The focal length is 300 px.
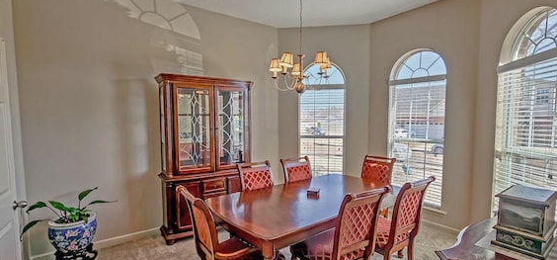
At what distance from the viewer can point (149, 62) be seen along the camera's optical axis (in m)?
3.65

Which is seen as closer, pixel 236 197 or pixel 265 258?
pixel 265 258

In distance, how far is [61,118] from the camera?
123 inches

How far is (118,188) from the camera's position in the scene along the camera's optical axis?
351cm

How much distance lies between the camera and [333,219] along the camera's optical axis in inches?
86.6

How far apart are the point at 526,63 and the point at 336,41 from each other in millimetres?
2566

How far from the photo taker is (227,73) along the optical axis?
4.34 m

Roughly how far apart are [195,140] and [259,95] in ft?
4.73

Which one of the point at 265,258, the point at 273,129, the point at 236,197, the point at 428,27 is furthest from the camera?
the point at 273,129

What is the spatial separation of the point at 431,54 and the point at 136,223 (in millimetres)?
4373

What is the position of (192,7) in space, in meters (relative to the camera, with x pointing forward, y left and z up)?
(3.96, 1.15, 1.62)

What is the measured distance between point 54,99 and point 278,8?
2.80 m

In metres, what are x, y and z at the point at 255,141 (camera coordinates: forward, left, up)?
(4.68, 0.37, -0.19)

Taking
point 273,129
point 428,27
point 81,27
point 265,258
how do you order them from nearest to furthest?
1. point 265,258
2. point 81,27
3. point 428,27
4. point 273,129

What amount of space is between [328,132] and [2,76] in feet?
13.0

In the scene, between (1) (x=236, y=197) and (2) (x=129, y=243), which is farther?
(2) (x=129, y=243)

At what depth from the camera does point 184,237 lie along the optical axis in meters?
3.54

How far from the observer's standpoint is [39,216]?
308 centimetres

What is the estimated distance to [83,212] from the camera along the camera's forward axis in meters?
2.95

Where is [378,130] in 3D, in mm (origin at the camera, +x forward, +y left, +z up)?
(4533, -1542, -1)

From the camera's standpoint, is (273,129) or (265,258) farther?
(273,129)

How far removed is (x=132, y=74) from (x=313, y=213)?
269cm

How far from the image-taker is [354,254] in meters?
2.24
